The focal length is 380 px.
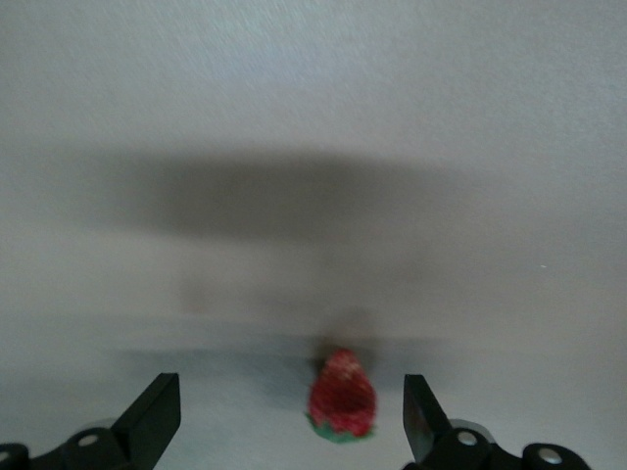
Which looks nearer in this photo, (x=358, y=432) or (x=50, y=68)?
(x=50, y=68)

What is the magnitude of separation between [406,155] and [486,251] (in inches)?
2.19

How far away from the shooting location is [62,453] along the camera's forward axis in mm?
99

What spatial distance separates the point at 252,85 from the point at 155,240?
6.8cm

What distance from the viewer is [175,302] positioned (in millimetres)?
153

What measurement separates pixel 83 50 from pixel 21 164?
4.6cm

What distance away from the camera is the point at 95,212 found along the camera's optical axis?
0.454 ft

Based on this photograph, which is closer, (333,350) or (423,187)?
(423,187)

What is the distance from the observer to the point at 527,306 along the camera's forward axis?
172 millimetres

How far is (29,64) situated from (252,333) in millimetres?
123

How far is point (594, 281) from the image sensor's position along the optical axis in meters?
0.17

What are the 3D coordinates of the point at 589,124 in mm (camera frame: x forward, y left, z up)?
(146, -106, 45)

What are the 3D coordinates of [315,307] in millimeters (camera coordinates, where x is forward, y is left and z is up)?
(161, 0, -29)

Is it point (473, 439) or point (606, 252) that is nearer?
point (473, 439)

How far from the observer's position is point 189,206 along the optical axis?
5.55 inches

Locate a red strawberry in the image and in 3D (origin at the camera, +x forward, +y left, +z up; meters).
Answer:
(343, 397), at (0.154, -0.011, -0.064)

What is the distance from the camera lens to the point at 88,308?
5.92 inches

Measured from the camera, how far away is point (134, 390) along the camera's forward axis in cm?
16.5
